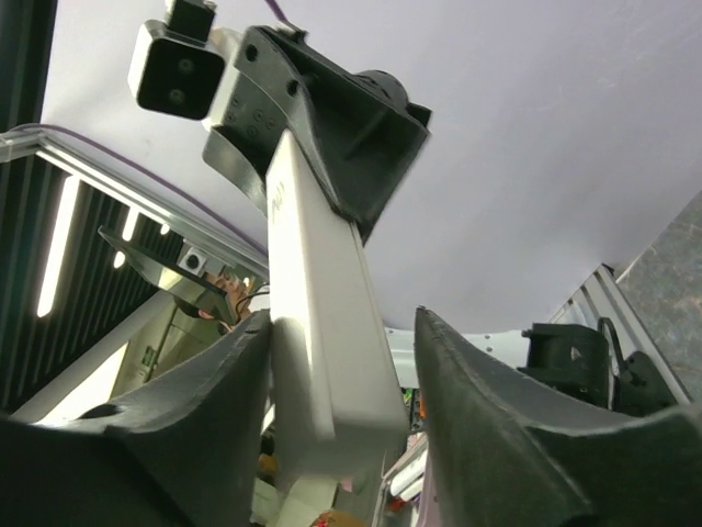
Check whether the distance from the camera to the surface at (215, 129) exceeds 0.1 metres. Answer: Yep
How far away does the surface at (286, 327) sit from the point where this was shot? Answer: 0.14 metres.
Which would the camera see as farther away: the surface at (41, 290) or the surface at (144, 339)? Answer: Looks like the surface at (144, 339).
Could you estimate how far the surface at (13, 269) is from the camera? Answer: Maybe 2.89 metres.
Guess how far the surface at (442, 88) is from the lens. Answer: About 0.66 metres.
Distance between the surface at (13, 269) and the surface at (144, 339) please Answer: roughly 1.70 metres
